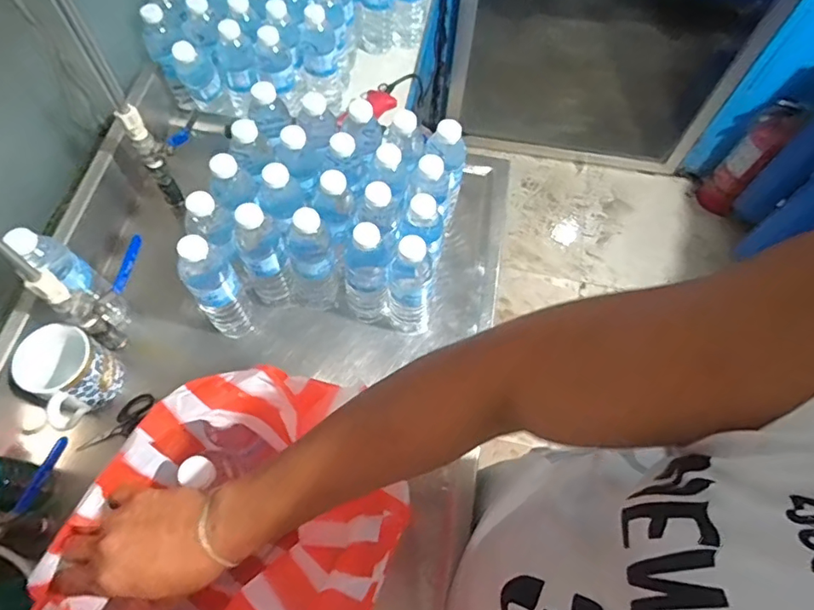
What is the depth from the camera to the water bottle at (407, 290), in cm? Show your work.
Edge pixels: (413, 235), (405, 332)
Physical size parallel to the image plane ≈ 13.3 cm
Apparent size = √((413 - 405)² + (332 - 235)²) = 97 px
Focal length ≈ 530 px
Depth = focal length · physical size / apparent size = 530 · 13.3 / 97 = 72.7 cm
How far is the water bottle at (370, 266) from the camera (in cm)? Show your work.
Edge pixels: (371, 223), (361, 320)
Physical size parallel to the image plane ≈ 13.4 cm
Apparent size = √((371 - 361)² + (320 - 223)²) = 98 px
Depth = focal length · physical size / apparent size = 530 · 13.4 / 98 = 72.5 cm
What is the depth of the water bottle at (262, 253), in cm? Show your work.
Edge pixels: (246, 203), (278, 304)
Physical size parallel to the image plane ≈ 14.2 cm
Apparent size = √((278 - 246)² + (304 - 203)²) = 106 px
Depth = focal length · physical size / apparent size = 530 · 14.2 / 106 = 71.0 cm
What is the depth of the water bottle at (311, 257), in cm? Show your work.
Edge pixels: (303, 206), (322, 309)
Physical size parallel to the image plane ≈ 14.1 cm
Apparent size = √((322 - 303)² + (309 - 206)²) = 105 px
Depth = focal length · physical size / apparent size = 530 · 14.1 / 105 = 71.2 cm
